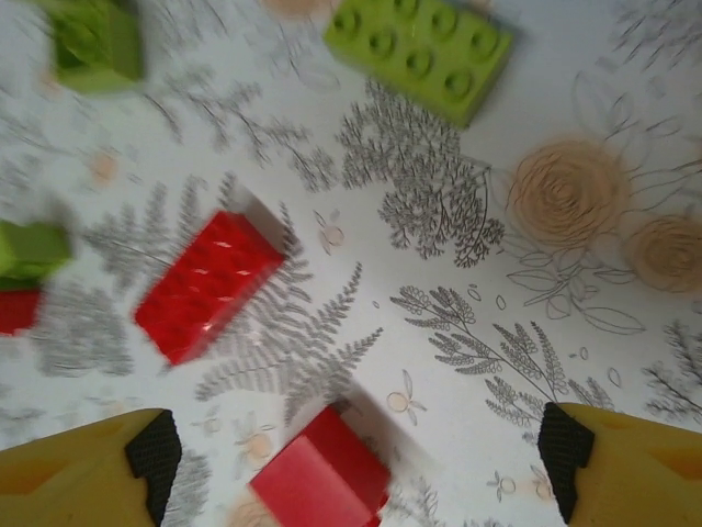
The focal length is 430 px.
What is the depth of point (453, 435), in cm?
17.0
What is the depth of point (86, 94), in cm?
21.5
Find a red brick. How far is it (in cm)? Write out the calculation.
Pixel: (208, 286)
Edge pixels: (155, 343), (256, 230)
Size in pixels = √((256 − 155)² + (343 − 230)²) = 152 px
Real size ≈ 6.5 cm
Distance from the camera = focal length × real size ÷ size in pixels = 430 × 6.5 ÷ 152 = 18.4 cm
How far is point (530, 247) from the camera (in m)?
0.162
